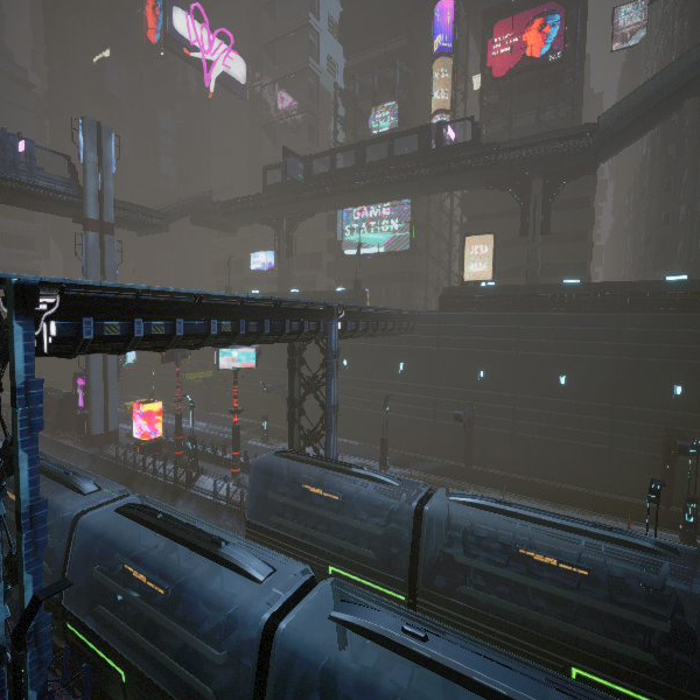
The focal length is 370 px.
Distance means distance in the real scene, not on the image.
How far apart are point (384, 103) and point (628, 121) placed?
93.4ft

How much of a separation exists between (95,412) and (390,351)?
25578 millimetres

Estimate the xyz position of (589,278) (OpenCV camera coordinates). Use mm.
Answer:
(21760, -6545, 33567)

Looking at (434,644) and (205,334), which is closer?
(434,644)

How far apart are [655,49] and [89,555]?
7560cm

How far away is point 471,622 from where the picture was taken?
1214 centimetres

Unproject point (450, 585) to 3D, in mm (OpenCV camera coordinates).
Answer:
(3809, 8826, 14200)

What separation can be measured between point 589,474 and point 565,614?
16.2 metres

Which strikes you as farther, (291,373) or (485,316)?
(485,316)

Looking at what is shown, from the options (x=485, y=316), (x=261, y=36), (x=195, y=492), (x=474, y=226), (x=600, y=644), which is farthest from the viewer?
(x=261, y=36)

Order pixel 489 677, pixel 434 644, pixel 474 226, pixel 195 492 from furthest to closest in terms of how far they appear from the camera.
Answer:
1. pixel 474 226
2. pixel 195 492
3. pixel 434 644
4. pixel 489 677

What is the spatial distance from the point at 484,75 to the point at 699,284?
28687 millimetres

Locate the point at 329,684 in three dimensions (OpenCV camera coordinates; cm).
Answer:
(-41, 676, 770)

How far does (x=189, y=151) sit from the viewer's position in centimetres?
6842

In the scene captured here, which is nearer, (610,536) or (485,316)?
(610,536)

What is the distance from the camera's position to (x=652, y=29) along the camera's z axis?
5003cm

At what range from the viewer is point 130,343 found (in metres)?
11.0

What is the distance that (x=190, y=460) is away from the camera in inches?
1093

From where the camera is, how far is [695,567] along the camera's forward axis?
688 inches

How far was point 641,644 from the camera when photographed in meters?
11.3

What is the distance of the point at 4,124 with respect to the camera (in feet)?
247

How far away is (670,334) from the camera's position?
22.7 m

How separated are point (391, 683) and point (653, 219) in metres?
43.0
